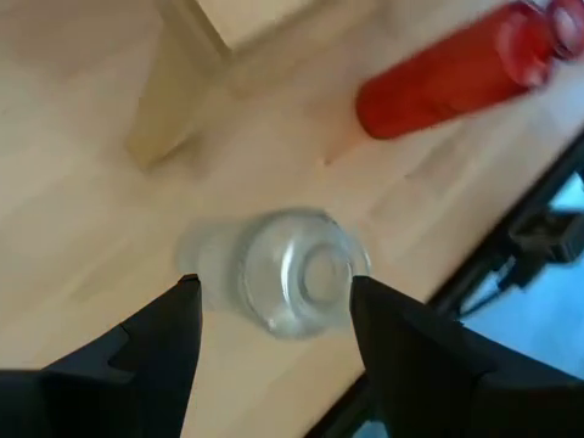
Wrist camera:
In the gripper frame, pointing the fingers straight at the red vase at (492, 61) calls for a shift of 12.3 centimeters to the right and 6.5 centimeters up.
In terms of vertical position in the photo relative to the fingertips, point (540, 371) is further down.
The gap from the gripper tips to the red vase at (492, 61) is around 18.8 centimeters.
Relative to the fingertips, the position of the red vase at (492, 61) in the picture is higher.
